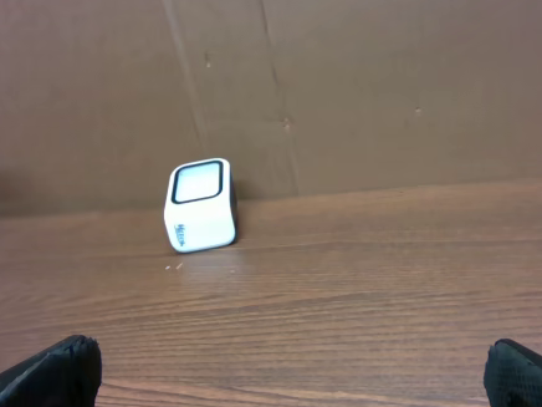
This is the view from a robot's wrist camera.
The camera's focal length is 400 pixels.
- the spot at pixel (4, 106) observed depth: 75.9 cm.
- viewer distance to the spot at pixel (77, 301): 49.8 cm.
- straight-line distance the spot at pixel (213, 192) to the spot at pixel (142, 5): 29.5 cm.
